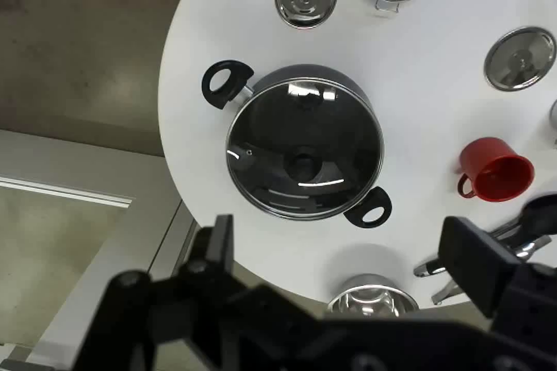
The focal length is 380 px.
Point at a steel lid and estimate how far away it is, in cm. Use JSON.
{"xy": [304, 137], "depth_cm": 62.2}
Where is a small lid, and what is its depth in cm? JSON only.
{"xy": [522, 54], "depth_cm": 58.8}
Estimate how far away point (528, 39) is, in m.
0.575
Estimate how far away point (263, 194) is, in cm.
66.3
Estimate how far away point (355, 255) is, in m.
0.861
